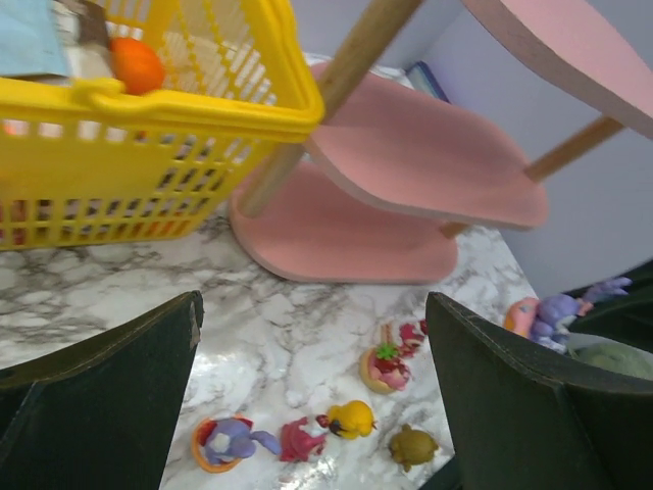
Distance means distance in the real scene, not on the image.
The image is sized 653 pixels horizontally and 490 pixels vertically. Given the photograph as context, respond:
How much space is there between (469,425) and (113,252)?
0.398 m

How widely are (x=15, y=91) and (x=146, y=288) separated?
253 mm

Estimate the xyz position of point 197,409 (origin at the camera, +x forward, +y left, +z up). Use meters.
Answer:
(0.381, 0.126, -0.153)

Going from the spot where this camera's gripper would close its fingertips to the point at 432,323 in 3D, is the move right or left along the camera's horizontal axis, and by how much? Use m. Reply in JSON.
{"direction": "right", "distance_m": 0.042}

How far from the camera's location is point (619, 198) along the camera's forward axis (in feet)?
2.333

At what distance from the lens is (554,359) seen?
0.271 feet

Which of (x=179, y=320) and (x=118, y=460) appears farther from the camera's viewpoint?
(x=179, y=320)

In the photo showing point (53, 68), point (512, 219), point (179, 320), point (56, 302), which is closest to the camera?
point (179, 320)

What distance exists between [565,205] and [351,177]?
621 millimetres

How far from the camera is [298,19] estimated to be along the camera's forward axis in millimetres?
687

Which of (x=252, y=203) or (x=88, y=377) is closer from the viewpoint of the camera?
(x=88, y=377)

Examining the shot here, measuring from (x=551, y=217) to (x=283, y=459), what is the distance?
2.287 feet

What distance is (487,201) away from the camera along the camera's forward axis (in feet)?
1.501

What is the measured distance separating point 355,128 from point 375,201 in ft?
0.258

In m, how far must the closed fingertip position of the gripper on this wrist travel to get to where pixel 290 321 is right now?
0.338

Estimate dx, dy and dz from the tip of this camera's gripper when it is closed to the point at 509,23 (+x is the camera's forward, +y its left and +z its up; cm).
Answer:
(7.7, -11.0, 14.8)

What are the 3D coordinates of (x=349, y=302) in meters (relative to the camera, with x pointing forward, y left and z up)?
(0.538, -0.027, -0.071)

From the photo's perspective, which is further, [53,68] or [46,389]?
[53,68]

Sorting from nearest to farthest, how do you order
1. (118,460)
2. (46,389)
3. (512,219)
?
(46,389), (118,460), (512,219)

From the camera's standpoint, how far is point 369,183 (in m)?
0.358

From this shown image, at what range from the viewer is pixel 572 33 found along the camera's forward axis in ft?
0.968

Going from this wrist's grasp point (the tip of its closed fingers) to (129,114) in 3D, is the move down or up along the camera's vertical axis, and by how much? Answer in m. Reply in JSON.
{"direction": "up", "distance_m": 0.090}

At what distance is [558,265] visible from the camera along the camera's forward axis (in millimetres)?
810

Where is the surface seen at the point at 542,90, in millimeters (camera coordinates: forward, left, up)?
(772, -416, 311)

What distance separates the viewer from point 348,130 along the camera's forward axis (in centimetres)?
37.5

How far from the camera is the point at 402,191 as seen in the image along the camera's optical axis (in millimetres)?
378

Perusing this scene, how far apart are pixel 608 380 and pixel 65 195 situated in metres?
0.334
